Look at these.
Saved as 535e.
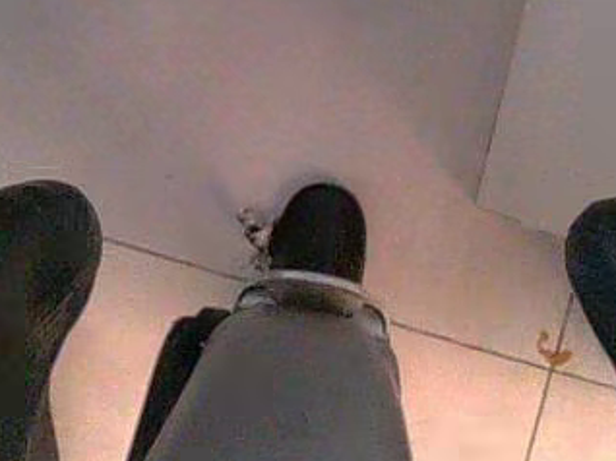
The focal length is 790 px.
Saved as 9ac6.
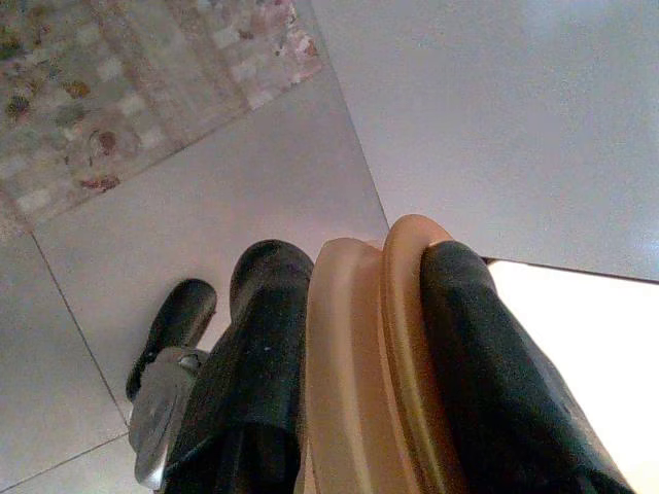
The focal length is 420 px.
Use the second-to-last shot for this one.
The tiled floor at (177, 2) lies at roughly 603 mm from the camera.
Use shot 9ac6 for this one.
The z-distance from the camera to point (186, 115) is 593 mm.
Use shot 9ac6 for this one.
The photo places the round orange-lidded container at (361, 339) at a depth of 73 mm.
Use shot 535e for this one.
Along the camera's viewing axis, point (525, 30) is 571 mm out.
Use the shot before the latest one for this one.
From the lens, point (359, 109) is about 596 mm away.
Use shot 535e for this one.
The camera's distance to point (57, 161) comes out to 627 mm.
